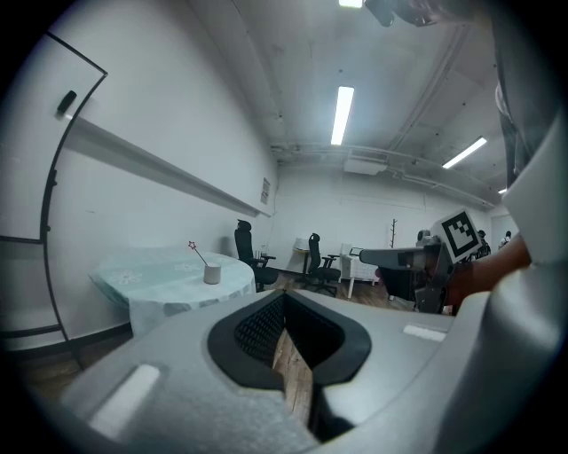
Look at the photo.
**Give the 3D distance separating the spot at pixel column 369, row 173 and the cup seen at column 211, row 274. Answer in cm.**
394.4 cm

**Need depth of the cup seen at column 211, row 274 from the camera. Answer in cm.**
59.6 cm

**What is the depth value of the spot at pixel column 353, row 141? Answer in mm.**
2588 mm

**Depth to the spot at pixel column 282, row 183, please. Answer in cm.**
375.3 cm

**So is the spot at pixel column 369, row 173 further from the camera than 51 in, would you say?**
yes

